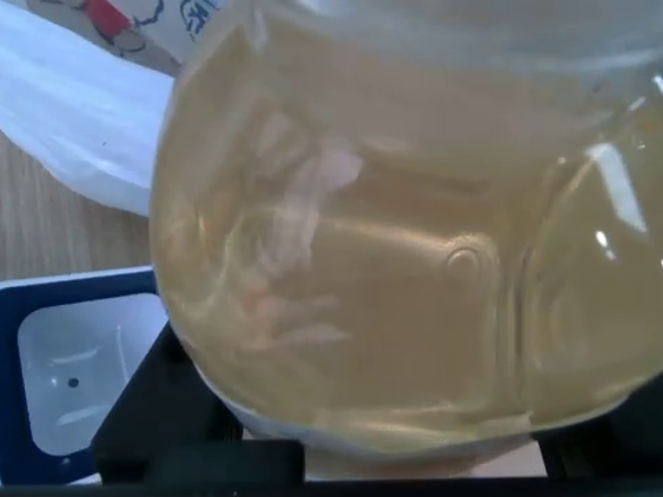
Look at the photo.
point (61, 267) depth (from camera)	263 mm
point (109, 282) depth (from camera)	216 mm
point (29, 200) depth (from camera)	264 mm
point (112, 148) depth (from camera)	219 mm
point (145, 130) depth (from camera)	212 mm
point (80, 50) depth (from camera)	196 mm
